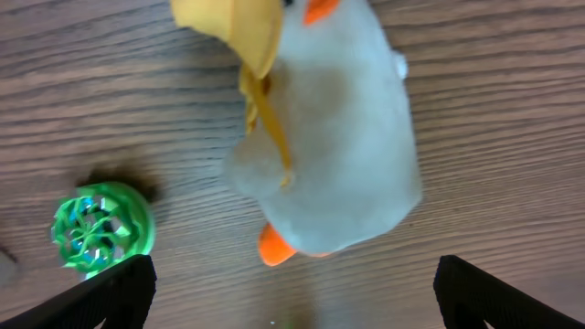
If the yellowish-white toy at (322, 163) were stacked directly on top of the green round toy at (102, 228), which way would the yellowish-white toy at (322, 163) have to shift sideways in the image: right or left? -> left
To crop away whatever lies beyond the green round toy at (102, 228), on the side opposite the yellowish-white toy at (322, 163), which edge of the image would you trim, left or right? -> left
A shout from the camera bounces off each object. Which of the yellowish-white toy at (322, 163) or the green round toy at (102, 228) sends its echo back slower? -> the green round toy
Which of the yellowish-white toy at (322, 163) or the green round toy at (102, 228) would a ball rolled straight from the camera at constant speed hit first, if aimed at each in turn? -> the yellowish-white toy
